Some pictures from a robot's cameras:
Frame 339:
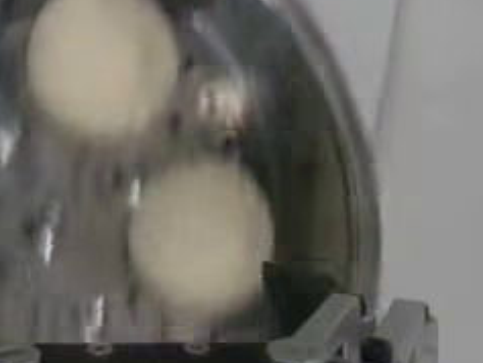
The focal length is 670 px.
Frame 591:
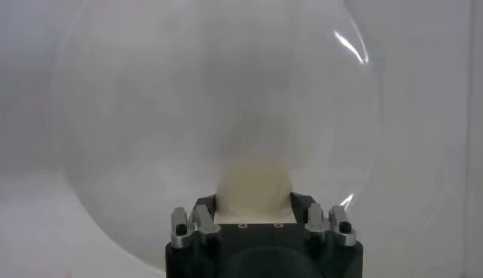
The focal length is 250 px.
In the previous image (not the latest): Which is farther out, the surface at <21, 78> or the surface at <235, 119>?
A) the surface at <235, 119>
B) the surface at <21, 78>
A
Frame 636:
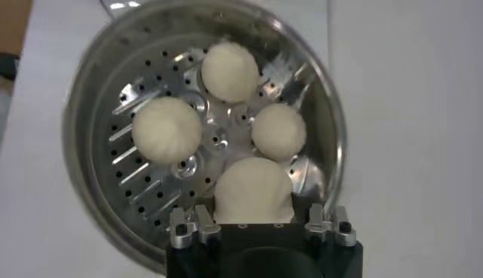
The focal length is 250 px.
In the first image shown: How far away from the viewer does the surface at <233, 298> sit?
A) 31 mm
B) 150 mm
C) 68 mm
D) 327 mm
D
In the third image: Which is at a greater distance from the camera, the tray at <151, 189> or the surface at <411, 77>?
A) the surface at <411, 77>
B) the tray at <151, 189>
A
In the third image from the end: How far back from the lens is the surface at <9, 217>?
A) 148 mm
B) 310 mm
B
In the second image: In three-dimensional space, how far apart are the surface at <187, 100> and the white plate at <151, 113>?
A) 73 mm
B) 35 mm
B
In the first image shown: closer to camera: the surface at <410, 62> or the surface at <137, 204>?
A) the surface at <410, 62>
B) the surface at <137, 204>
B
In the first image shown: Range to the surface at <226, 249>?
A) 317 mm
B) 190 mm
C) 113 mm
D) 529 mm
A
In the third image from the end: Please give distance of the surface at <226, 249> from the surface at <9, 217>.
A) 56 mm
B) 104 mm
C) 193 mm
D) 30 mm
B
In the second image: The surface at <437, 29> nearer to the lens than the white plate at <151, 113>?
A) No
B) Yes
A
